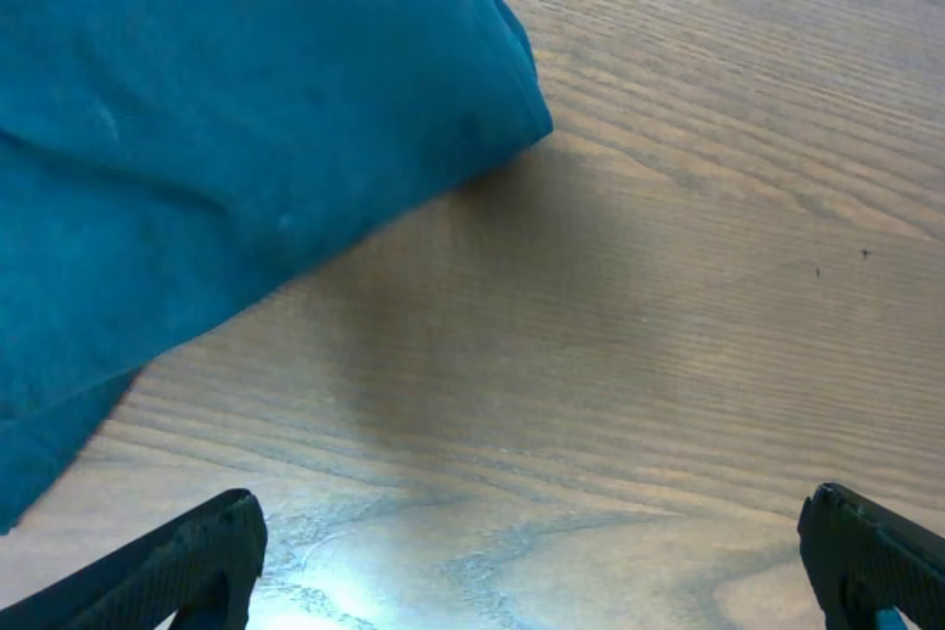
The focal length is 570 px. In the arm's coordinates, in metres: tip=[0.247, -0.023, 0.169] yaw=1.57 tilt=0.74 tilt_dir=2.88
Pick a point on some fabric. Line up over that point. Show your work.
Fabric: pixel (209, 133)
Spot straight below the gripper: (443, 480)
Error right in the picture ≈ -0.096 m
Error up in the picture ≈ 0.122 m
Picture right, in the arm's axes = (cos(yaw), sin(yaw)) = (cos(1.57), sin(1.57)) = (0.001, 1.000)
Picture up, in the arm's axes = (-sin(yaw), cos(yaw)) = (-1.000, 0.001)
Move = error right × picture right + error up × picture up = -0.096 × (0.001, 1.000) + 0.122 × (-1.000, 0.001) = (-0.122, -0.096) m
Goal = tip + move = (0.247, -0.023) + (-0.122, -0.096) = (0.125, -0.119) m
Length of the move = √((-0.122)² + (-0.096)²) = 0.155 m
Lined up to begin with (within 0.02 m)? 0.155 ≥ 0.02, so no
